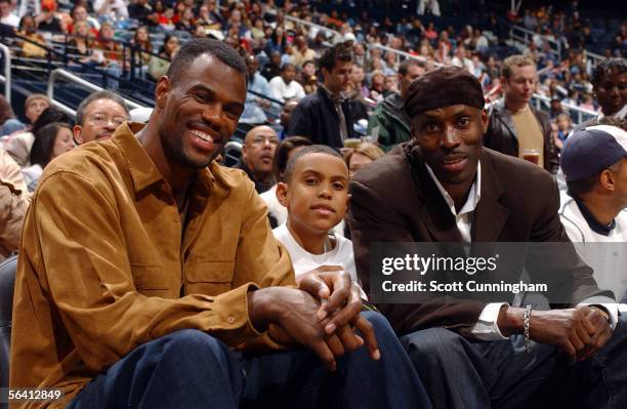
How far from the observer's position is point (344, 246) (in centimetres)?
327

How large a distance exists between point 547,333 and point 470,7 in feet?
70.1

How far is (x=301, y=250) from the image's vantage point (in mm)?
3113

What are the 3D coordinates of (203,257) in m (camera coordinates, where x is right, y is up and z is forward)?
(-0.30, -0.14, 2.14)

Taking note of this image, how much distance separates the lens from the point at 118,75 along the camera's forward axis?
30.7ft

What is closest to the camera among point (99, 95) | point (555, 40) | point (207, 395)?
point (207, 395)

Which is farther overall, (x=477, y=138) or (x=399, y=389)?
(x=477, y=138)

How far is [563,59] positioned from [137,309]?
63.9 ft

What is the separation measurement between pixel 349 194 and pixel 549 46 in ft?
61.9

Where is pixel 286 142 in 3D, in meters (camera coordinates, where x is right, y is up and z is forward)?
(-0.16, 0.37, 4.69)

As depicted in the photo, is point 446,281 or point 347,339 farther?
point 446,281

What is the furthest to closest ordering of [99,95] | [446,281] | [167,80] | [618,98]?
[618,98] > [99,95] > [446,281] > [167,80]

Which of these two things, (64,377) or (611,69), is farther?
(611,69)

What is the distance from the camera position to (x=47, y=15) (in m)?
9.90

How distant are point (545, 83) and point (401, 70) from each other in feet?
38.9

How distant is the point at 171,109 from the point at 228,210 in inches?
12.7

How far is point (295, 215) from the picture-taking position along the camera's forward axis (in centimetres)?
314

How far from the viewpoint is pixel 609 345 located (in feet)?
8.20

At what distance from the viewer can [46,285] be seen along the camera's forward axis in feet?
6.14

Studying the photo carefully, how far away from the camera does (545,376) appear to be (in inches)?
98.7

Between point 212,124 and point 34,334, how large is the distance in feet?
2.30

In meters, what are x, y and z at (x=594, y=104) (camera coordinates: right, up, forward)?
(5.53, 1.98, 15.53)

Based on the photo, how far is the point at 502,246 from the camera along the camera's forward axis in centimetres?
269
